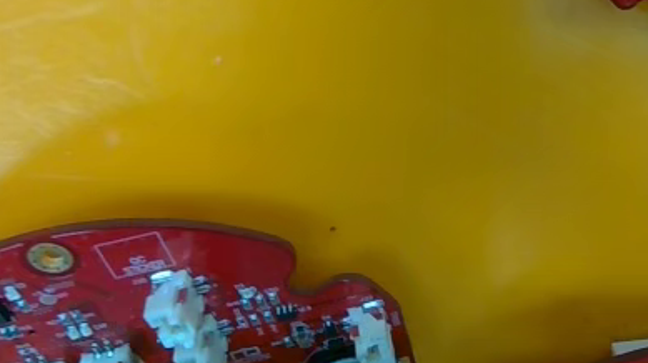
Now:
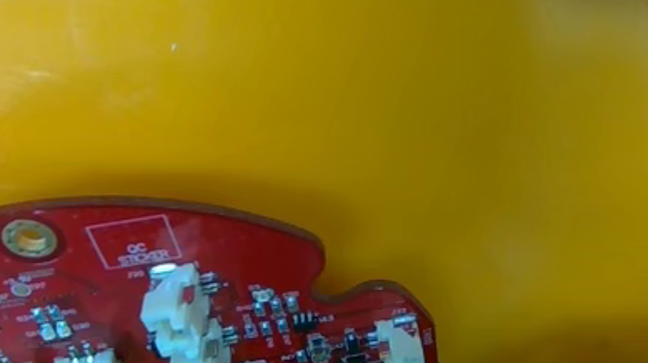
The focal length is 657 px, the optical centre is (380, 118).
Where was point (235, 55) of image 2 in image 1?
[269, 66]
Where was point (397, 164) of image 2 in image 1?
[404, 158]
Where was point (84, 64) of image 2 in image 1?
[142, 72]
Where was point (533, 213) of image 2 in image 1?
[521, 202]
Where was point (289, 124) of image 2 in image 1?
[313, 123]
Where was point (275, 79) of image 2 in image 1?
[302, 85]
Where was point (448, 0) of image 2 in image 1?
[450, 21]
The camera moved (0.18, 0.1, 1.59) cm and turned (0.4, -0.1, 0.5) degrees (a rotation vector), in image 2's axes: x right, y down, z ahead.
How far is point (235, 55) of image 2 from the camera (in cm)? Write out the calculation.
In image 1: (269, 66)
Lens distortion: small
Corrected for the turn = (269, 66) rotated by (-0.4, 0.1, -0.5) degrees = (270, 72)
Disparity in x = 270 - 235 = 35 px
Pixels from centre = 270 - 380 = -110 px
Depth = (focal length * move right - pixels from centre * move ahead) / disparity = (657 * 0.18 - (-110) * 1.59) / 35 = (118.26 - (-174.9)) / 35 = 293.16 / 35 = 8.4 cm
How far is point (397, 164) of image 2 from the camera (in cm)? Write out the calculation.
In image 1: (404, 158)
Lens distortion: small
Corrected for the turn = (404, 158) rotated by (-0.4, 0.1, -0.5) degrees = (406, 162)
Disparity in x = 406 - 397 = 9 px, too small to triangulate
Estimated depth ≈ 9.4 cm
